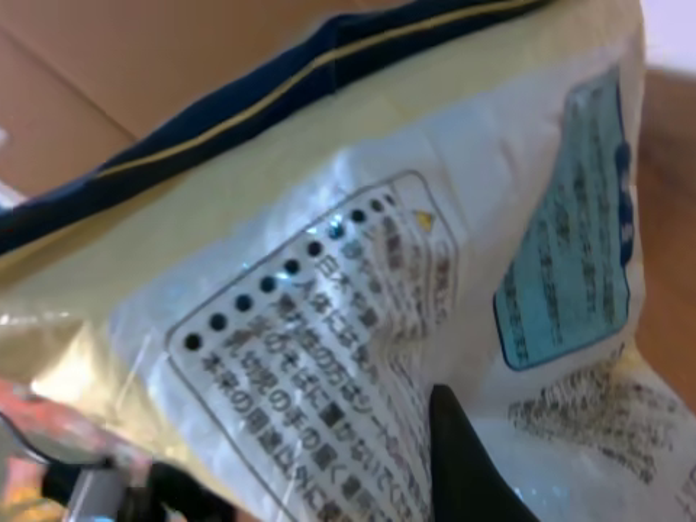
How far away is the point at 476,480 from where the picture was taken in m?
0.061

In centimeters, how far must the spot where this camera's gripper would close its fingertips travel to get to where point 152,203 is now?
6.8

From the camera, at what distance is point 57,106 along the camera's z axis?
705 millimetres

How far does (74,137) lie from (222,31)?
273 mm

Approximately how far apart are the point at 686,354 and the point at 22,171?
87.6 centimetres

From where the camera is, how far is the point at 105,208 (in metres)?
0.104

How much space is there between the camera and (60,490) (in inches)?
12.46

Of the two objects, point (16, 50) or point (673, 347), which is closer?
point (673, 347)

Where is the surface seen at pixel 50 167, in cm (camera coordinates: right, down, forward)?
(-45.3, -14.3, 74.4)

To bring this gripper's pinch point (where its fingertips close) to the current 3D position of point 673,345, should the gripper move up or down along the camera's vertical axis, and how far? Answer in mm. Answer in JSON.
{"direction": "down", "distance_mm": 33}

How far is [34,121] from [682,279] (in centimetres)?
84.2

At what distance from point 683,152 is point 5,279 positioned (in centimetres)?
57.3

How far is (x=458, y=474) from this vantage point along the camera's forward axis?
2.48 inches

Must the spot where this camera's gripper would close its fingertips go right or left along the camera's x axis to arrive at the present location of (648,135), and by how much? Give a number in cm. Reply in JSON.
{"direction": "right", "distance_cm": 34.4}

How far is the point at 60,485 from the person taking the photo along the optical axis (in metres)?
0.319

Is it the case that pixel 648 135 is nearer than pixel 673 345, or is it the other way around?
pixel 673 345

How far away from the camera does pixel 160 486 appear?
1.202 feet

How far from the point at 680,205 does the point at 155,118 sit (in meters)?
0.698

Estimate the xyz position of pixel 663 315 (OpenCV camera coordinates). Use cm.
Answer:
(26.3, 4.5, 37.3)

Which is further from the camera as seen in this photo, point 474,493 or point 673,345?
point 673,345

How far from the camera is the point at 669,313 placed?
1.214 ft

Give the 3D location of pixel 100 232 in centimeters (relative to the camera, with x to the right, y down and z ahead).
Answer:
(-5.2, -0.6, 10.4)

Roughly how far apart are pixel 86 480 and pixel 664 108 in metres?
0.669

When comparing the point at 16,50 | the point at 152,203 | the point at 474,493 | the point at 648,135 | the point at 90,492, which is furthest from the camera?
the point at 16,50

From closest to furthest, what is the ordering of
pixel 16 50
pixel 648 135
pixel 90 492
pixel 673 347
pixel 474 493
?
pixel 474 493 < pixel 90 492 < pixel 673 347 < pixel 648 135 < pixel 16 50

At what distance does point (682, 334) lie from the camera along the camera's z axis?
352 mm

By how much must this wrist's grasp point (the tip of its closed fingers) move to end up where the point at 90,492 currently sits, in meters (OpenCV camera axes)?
(-0.161, 0.105, 0.199)
